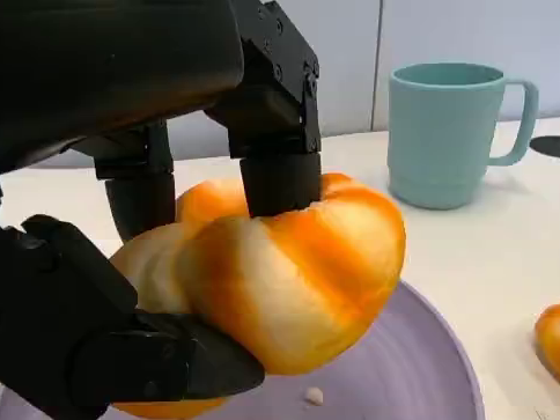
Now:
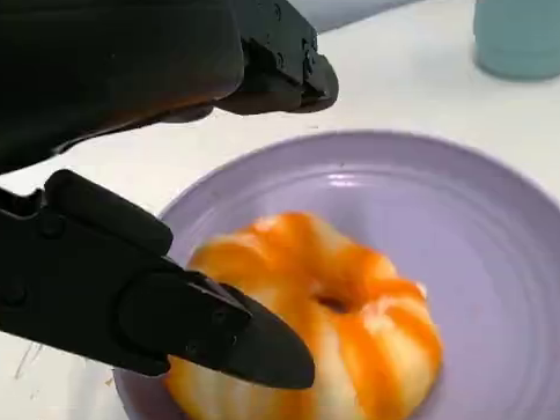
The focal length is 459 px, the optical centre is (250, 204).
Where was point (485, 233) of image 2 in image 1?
[384, 339]
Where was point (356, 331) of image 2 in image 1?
moved
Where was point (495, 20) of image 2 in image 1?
[404, 156]
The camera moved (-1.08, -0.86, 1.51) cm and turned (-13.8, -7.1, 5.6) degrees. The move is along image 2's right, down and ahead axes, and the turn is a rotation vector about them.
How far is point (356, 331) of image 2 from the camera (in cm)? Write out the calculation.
In image 1: it moved, so can't triangulate
Depth by eye ≈ 16.3 cm
